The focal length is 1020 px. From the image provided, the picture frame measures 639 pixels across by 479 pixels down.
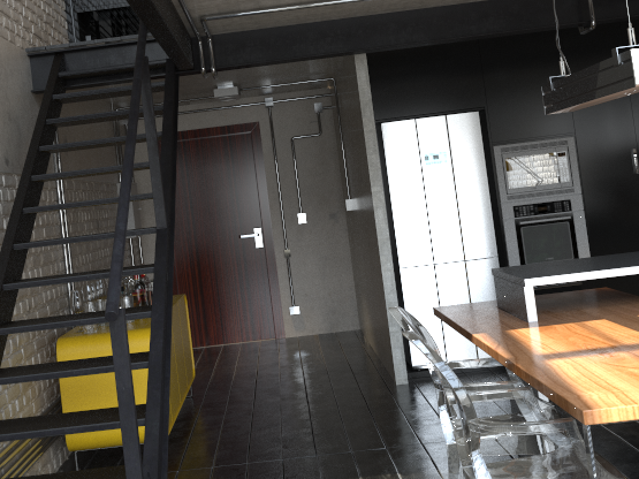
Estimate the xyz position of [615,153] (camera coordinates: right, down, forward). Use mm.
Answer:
(2133, -631, 7563)

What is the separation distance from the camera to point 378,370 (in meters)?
8.09

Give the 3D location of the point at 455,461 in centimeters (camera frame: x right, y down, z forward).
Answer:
(48, 79, 381)

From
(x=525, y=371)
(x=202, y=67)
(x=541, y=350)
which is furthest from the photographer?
(x=202, y=67)

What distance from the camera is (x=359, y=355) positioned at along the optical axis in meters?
8.91

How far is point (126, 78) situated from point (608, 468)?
13.0 feet

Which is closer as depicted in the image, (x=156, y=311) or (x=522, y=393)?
(x=522, y=393)

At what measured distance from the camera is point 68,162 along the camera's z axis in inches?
280

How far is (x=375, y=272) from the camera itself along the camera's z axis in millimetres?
7864

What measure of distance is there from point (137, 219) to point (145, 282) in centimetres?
308

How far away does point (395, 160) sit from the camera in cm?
750

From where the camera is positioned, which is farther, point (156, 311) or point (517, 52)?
point (517, 52)

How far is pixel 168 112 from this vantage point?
5.46 metres

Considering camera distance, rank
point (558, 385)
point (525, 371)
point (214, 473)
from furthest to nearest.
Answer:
point (214, 473)
point (525, 371)
point (558, 385)

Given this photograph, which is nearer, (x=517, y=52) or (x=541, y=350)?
(x=541, y=350)

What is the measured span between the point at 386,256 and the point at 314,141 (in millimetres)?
3282

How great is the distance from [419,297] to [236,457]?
7.32 feet

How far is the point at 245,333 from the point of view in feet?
34.5

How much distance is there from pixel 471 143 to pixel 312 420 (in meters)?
2.37

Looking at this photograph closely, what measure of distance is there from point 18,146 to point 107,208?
2.94 m

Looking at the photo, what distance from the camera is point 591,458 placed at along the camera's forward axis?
2998 mm

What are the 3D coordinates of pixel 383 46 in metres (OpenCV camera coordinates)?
(0.40, -1.19, 6.25)

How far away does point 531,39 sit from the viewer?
7509 mm
